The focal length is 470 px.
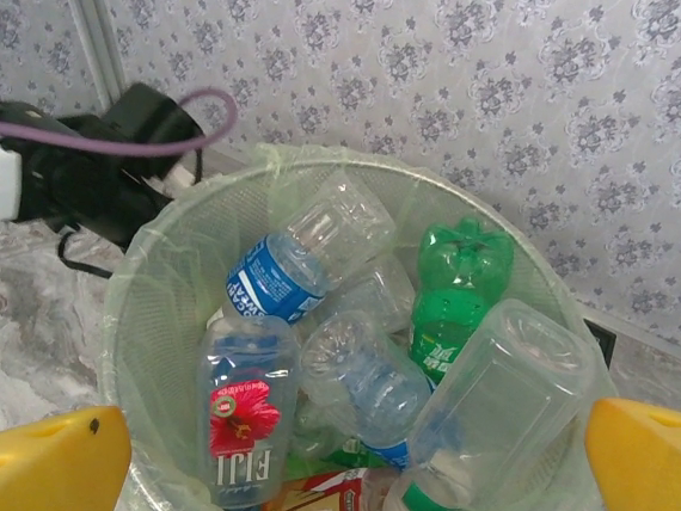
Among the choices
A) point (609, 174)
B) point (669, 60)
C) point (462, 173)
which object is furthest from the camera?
point (462, 173)

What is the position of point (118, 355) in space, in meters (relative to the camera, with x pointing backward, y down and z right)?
(-0.231, 0.049, -0.109)

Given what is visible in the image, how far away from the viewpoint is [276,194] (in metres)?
0.329

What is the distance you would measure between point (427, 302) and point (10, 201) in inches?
10.69

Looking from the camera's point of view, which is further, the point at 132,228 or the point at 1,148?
the point at 132,228

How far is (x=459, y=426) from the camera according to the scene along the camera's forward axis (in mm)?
237

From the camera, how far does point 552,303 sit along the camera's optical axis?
0.281 meters

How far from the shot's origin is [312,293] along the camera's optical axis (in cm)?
32.6

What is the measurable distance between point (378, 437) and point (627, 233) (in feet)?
1.443

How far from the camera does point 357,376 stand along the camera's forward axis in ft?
0.950

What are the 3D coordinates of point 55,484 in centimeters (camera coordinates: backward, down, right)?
(-7.4, 3.6, -4.5)

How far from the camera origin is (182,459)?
25.2cm

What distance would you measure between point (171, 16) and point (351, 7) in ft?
0.959

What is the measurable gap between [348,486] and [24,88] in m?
0.720

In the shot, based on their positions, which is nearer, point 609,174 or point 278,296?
point 278,296

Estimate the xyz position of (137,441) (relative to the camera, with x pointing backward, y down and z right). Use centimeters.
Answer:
(-20.9, 8.2, -9.0)

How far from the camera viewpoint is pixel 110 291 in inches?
9.72

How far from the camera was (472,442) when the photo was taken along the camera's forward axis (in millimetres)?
236

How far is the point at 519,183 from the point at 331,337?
1.291ft

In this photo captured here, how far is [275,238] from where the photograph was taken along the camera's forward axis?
0.330 metres

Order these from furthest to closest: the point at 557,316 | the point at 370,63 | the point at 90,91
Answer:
the point at 90,91 > the point at 370,63 > the point at 557,316

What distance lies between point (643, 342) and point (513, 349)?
53.3 cm

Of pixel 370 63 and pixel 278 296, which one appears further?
pixel 370 63
